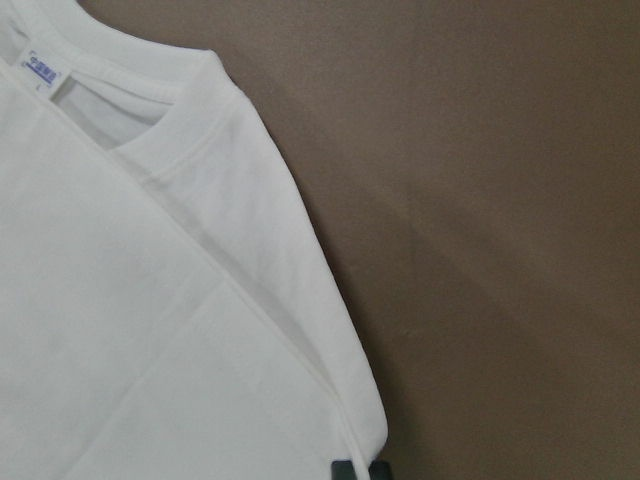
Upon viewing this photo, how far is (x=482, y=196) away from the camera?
186 millimetres

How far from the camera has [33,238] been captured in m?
0.232

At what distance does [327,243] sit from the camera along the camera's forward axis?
199 mm

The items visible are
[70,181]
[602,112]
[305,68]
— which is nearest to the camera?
[602,112]

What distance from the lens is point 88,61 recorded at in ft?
0.744

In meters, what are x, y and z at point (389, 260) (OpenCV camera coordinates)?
(0.028, 0.009, 0.192)

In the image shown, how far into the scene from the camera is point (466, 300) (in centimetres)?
18.5

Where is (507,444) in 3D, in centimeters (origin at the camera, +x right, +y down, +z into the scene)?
(7.2, 7.9, 17.8)

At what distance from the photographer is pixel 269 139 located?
8.14 inches

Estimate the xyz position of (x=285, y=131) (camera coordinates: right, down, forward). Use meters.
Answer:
(-0.016, -0.048, 0.206)

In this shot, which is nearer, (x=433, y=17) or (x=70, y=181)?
(x=433, y=17)

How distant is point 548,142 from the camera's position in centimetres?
18.1

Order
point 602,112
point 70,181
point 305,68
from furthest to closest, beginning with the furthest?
point 70,181, point 305,68, point 602,112

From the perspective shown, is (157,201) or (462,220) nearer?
(462,220)

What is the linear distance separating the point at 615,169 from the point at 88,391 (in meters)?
0.246

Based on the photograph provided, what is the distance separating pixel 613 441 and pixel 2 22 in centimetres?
34.5

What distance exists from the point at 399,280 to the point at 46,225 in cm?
17.6

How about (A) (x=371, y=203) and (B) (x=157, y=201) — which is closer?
(A) (x=371, y=203)

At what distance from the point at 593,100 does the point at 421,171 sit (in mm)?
70

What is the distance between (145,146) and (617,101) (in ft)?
0.661

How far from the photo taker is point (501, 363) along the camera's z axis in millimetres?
180

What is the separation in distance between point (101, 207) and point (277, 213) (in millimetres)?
90

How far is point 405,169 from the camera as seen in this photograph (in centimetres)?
19.3
